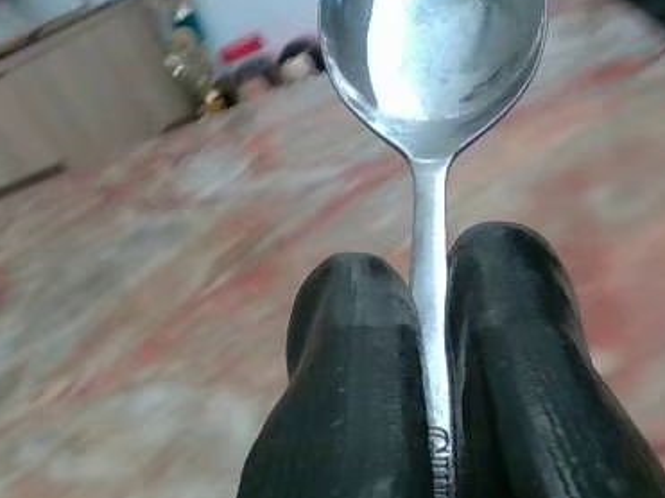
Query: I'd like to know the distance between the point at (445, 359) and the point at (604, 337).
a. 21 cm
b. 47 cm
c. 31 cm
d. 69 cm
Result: a
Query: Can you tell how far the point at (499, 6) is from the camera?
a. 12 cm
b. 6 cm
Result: a
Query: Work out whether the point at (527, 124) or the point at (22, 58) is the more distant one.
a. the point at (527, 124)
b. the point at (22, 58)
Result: b
